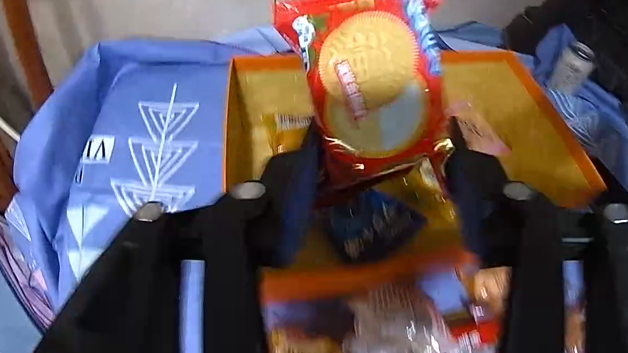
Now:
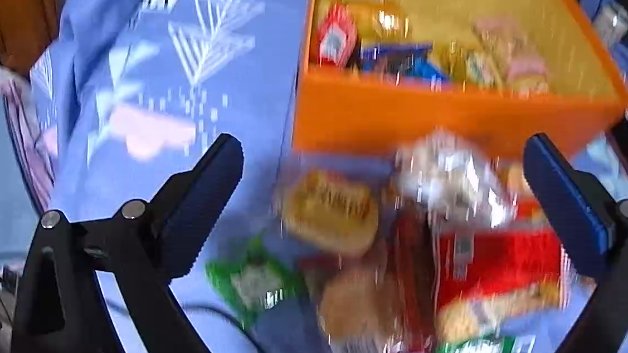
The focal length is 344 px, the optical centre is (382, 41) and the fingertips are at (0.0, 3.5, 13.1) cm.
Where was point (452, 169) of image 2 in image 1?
[396, 336]
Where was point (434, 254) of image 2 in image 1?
out of view
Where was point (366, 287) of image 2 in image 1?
out of view
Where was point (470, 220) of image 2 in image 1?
out of view
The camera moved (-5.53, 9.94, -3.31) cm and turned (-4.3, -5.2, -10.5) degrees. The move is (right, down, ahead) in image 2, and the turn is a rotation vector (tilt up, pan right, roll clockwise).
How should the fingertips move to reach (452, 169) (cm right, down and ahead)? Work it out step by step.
Match in image 1: (396, 336)
Lens distortion: too large to triangulate
Depth by eye ≈ 21.2 cm
Right of the camera ≈ 4.6 cm
Down from the camera ≈ 8.4 cm
Offset = (right, down, depth) - fingertips = (4.6, 8.4, 21.2) - (0.0, 3.5, 13.1) = (4.6, 4.9, 8.1) cm
Would the fingertips close on that exact spot? no
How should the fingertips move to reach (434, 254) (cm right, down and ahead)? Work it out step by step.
Match in image 1: out of view, so can't triangulate
Depth by eye ≈ 21.5 cm
Right of the camera ≈ 3.9 cm
Down from the camera ≈ 15.7 cm
Offset = (right, down, depth) - fingertips = (3.9, 15.7, 21.5) - (0.0, 3.5, 13.1) = (3.9, 12.2, 8.4) cm
Would the fingertips close on that exact spot? no
